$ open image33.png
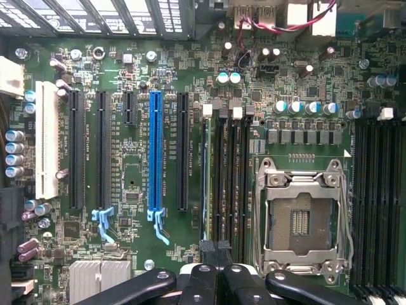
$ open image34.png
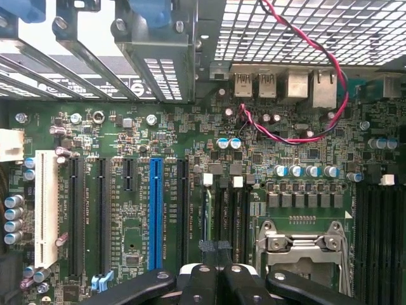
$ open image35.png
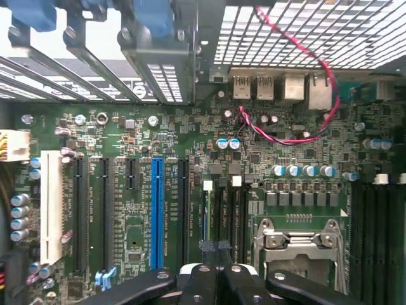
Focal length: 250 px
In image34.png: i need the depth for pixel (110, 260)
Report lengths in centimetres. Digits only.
19.8

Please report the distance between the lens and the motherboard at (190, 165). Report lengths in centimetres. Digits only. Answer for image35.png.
20.5

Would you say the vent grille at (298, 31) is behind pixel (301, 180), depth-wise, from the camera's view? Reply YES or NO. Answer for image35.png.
NO

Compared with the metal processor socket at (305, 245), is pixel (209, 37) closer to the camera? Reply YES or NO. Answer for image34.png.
YES

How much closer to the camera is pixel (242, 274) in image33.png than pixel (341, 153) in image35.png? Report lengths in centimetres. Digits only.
11.3

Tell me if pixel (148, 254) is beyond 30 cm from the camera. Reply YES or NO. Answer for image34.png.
NO

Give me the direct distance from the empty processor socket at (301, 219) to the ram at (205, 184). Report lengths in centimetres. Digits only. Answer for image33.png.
8.4

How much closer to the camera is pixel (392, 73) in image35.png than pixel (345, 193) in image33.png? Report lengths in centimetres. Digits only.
2.8

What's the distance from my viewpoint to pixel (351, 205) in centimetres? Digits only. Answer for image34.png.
20.4

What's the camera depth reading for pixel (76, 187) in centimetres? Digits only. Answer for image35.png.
19.2

